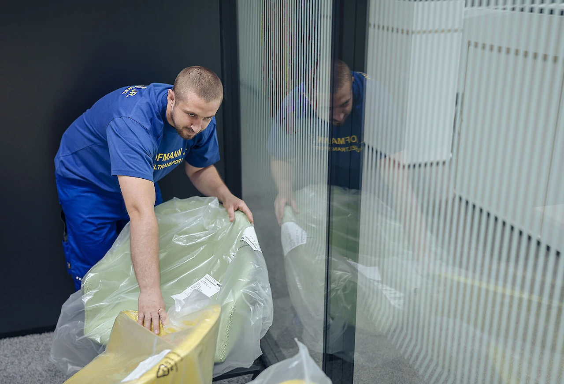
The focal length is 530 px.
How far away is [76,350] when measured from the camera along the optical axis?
1600 mm

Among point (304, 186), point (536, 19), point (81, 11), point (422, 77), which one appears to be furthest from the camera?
point (81, 11)

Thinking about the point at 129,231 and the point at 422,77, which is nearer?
the point at 422,77

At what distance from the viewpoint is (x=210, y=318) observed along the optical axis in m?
1.33

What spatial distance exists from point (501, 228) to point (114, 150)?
3.82 feet

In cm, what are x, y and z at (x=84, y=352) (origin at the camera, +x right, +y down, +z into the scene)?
(-59, 48, 160)

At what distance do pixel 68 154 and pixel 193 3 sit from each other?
0.80 meters

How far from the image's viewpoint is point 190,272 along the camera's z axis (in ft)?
5.98

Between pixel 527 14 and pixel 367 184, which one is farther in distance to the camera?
pixel 367 184

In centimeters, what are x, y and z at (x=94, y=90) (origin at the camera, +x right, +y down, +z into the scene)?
(-78, -42, 221)

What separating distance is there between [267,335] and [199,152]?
31.9 inches

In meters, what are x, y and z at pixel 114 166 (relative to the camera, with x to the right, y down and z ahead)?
(-0.51, -0.08, 1.62)

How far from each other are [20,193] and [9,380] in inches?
29.9

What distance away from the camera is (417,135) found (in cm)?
112

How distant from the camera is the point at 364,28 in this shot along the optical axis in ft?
4.04

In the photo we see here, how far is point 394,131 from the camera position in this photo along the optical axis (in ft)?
3.90

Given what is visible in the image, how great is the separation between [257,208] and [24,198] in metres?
1.00

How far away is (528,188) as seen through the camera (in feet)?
2.86

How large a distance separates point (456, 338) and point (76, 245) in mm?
1541

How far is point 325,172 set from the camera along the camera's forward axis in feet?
5.02

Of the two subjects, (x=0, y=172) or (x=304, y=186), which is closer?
(x=304, y=186)

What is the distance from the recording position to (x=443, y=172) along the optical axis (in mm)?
1057

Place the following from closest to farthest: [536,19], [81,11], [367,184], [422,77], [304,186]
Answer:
[536,19] → [422,77] → [367,184] → [304,186] → [81,11]
